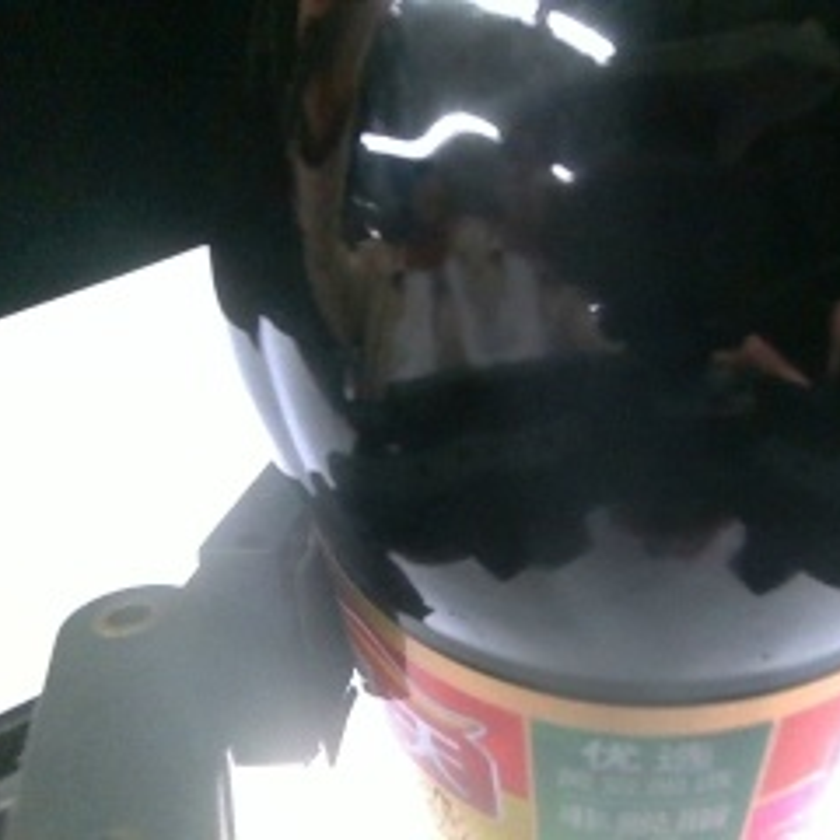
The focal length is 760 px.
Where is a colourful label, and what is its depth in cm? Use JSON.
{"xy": [554, 768], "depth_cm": 6.5}
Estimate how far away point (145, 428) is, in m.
0.302
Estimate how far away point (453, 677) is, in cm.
6.2
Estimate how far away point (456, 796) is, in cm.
7.4
